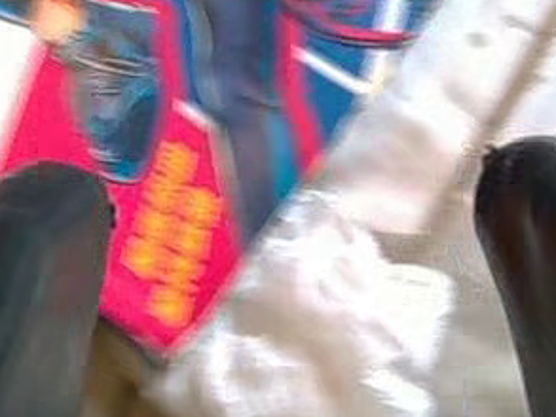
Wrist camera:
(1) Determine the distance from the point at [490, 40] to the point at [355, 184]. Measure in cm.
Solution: roughly 5.4 cm
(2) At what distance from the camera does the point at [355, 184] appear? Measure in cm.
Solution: roughly 17.0 cm
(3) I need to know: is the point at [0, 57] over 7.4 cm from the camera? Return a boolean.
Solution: true
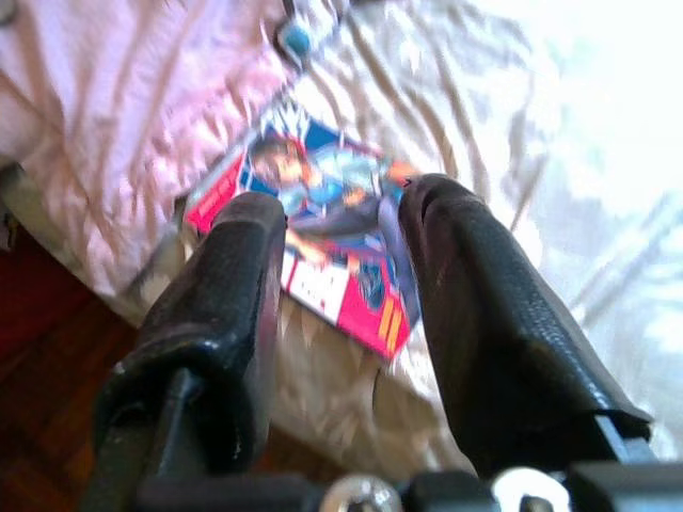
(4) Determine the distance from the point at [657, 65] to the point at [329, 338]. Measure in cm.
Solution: roughly 44.2 cm
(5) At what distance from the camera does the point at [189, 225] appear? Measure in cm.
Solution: roughly 36.5 cm
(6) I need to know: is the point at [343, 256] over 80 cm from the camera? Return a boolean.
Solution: false
